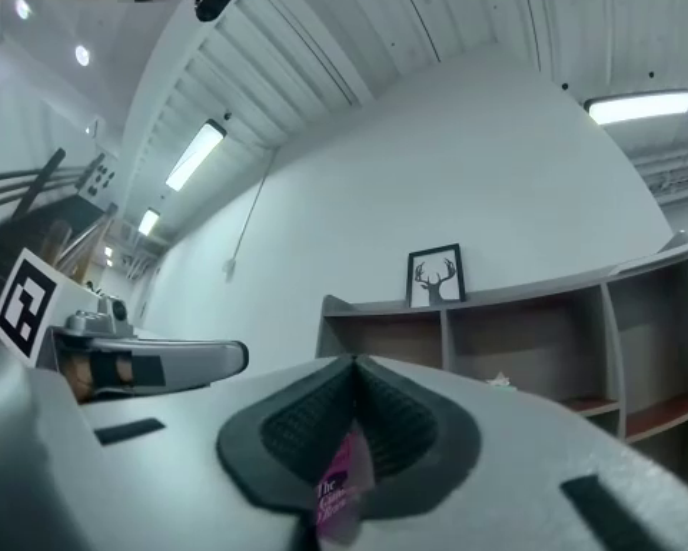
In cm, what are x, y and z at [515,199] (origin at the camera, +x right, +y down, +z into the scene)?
(49.3, -20.8, 49.1)

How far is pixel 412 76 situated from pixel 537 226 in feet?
4.396

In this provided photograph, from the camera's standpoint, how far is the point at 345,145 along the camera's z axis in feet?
3.688

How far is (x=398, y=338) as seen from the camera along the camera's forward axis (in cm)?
56.8

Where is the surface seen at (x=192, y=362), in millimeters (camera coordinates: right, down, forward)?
(-98, 58, 122)

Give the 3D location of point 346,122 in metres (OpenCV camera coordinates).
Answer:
(0.011, -1.026, 1.241)

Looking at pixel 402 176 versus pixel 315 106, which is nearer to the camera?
pixel 402 176

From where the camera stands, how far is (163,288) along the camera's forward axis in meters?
2.594

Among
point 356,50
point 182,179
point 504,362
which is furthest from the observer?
point 182,179

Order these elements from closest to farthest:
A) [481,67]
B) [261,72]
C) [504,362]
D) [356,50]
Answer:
[504,362] → [481,67] → [356,50] → [261,72]

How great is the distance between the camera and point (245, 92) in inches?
51.81

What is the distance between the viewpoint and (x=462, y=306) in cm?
38.9

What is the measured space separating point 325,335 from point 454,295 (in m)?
0.339

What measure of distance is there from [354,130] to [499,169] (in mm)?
923

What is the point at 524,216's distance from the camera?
18.33 inches

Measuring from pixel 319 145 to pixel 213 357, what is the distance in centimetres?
152.5

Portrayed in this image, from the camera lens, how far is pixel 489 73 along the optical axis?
0.681 meters

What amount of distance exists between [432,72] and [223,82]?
159.5 centimetres

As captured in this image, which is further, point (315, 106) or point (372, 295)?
point (315, 106)

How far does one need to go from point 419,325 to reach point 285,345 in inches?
20.48

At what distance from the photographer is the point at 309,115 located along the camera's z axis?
59.67 inches

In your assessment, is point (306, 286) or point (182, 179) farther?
point (182, 179)

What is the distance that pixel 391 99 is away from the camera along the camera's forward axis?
3.488ft
